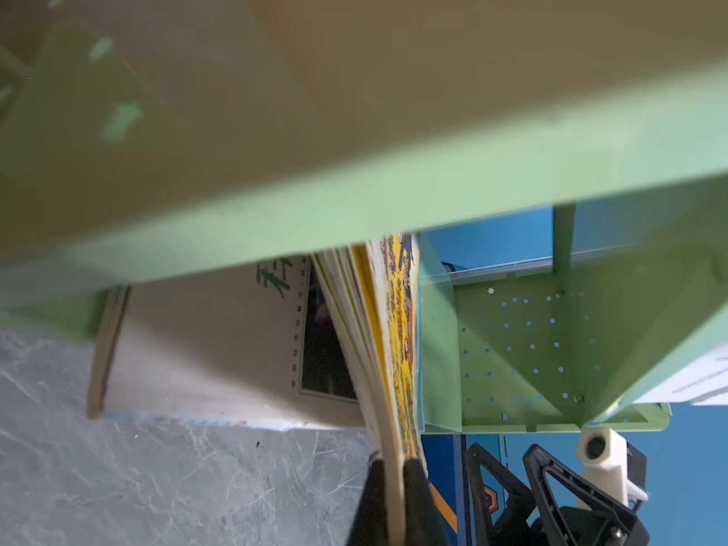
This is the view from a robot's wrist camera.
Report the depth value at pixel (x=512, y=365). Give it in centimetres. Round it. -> 49 cm
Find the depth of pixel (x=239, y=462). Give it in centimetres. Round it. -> 31 cm
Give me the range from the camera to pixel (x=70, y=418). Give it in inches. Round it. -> 8 in
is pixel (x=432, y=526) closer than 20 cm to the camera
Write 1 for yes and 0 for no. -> 1
